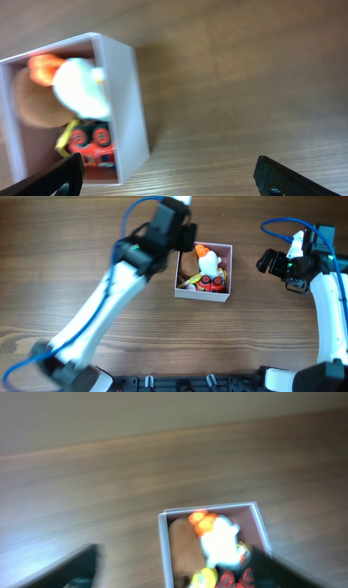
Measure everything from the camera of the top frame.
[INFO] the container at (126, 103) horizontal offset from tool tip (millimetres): 66 to the left
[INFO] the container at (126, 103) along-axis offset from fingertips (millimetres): 147
